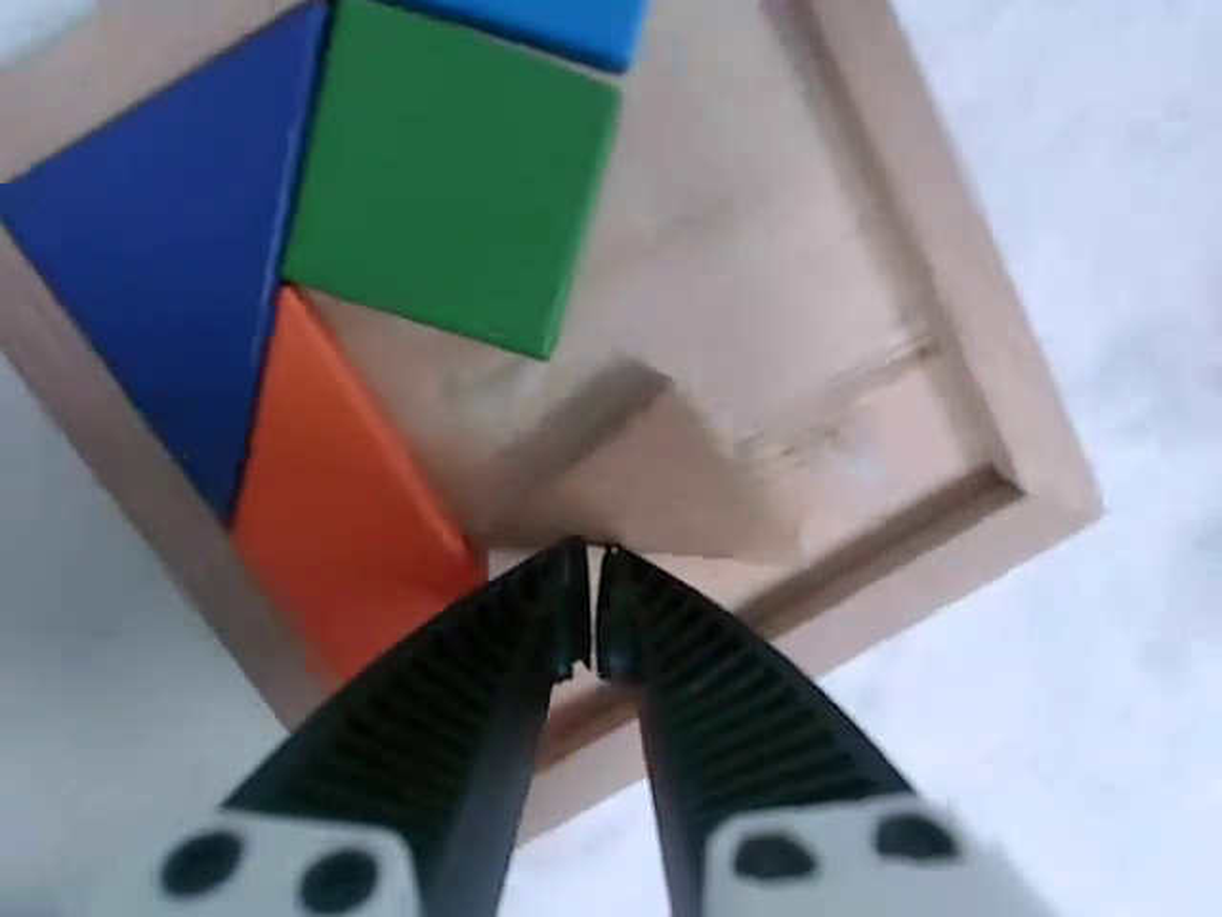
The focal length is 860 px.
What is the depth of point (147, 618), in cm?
12.3
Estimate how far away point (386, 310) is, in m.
0.111
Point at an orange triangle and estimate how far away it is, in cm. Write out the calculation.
Location: (346, 518)
Endpoints: (233, 541), (394, 428)
Span in the image = √((394 - 233)² + (541 - 428)²) = 197 px
Actual span ≈ 2.6 cm
Depth = focal length × actual span / span in the image = 860 × 2.6 / 197 = 11.4 cm
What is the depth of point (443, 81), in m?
0.106
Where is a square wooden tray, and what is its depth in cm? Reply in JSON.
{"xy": [955, 383], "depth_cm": 12.8}
